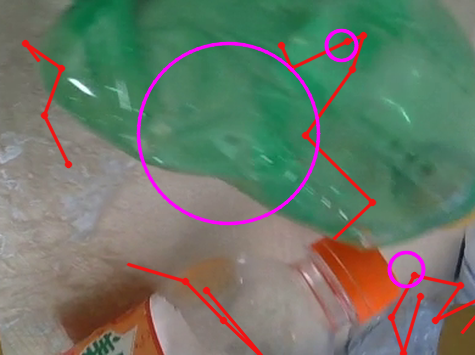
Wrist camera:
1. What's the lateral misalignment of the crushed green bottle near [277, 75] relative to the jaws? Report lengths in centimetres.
right: 0.9 cm
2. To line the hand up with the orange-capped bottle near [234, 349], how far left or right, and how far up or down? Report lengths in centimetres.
right: 0.6 cm / down: 4.8 cm
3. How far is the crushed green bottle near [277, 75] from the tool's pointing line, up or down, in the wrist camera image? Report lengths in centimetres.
up: 5.1 cm
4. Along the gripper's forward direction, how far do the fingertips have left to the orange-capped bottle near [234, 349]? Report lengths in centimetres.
~3.8 cm
